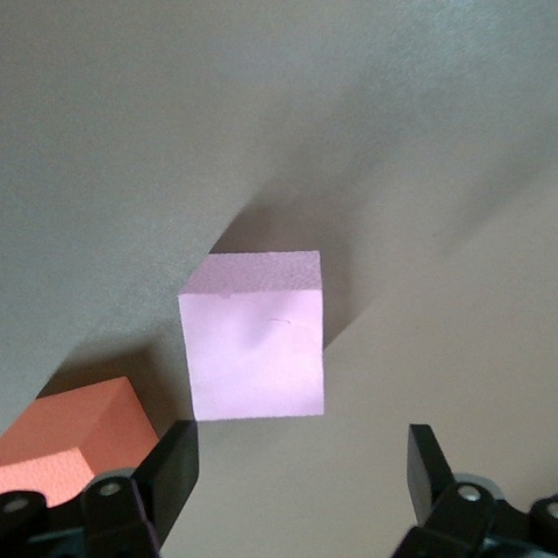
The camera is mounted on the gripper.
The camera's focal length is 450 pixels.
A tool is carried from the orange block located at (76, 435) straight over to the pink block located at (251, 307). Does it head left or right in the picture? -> right
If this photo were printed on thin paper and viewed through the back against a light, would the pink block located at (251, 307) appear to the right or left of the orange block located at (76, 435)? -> left
